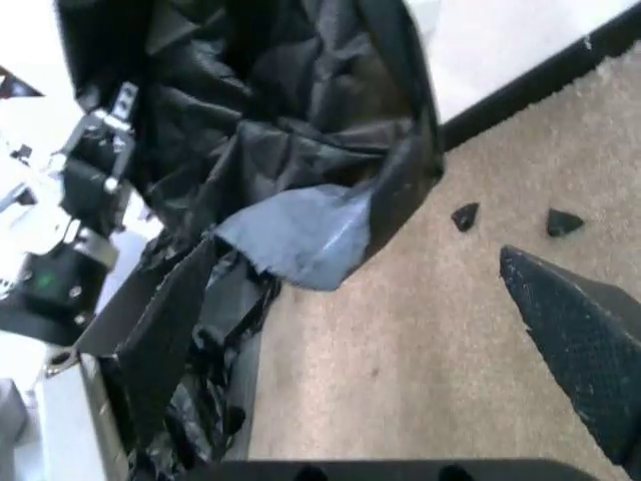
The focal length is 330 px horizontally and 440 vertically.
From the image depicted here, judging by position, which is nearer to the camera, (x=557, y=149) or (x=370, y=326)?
(x=557, y=149)

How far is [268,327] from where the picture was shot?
88.8 centimetres

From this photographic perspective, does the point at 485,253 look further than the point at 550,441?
Yes

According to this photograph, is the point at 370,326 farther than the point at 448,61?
Yes

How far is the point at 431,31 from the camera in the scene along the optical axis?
485 millimetres

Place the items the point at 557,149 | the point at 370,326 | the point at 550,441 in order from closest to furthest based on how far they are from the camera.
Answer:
the point at 550,441 → the point at 557,149 → the point at 370,326

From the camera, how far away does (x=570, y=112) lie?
0.501 m

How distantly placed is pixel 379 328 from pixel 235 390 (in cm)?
42.5

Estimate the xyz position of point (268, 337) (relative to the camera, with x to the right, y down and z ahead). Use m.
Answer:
(-0.123, 0.189, 0.872)

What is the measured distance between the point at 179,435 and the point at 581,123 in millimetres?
922

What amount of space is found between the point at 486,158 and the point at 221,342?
0.691 meters

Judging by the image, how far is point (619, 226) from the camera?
41.5 cm

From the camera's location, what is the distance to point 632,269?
1.291 ft

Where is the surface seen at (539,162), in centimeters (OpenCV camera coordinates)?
(36.2, -9.7, 51.2)

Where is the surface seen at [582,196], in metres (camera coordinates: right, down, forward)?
(0.384, -0.050, 0.455)

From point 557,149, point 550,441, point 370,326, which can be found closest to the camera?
point 550,441

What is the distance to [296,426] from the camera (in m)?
0.703

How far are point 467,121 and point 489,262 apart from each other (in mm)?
202

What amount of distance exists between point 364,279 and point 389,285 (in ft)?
0.219

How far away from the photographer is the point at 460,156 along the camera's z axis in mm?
619

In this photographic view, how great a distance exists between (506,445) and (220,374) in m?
0.651

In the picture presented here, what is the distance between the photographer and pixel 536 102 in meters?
0.541

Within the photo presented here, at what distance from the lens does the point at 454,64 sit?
0.520 meters
